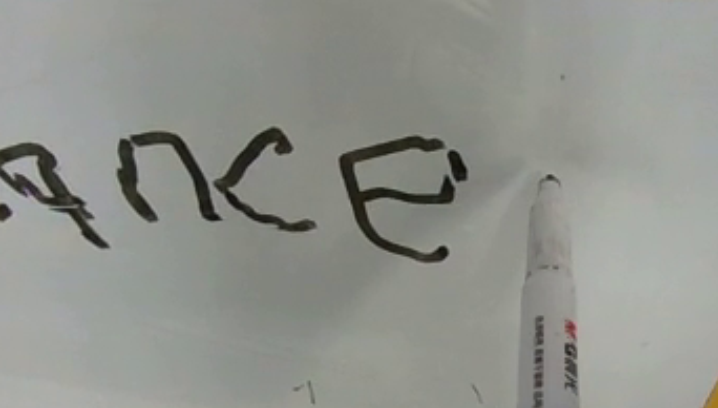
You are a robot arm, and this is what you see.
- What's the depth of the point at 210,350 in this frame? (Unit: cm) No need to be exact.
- Roughly 25 centimetres from the viewpoint.
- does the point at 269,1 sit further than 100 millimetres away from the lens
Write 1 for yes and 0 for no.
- 1
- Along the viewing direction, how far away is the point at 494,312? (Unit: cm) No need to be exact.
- Estimated at 22 centimetres.
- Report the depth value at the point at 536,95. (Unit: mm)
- Looks like 183 millimetres.
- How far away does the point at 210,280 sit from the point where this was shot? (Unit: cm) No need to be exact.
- Around 23 centimetres.
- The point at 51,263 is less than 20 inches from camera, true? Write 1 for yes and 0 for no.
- 1
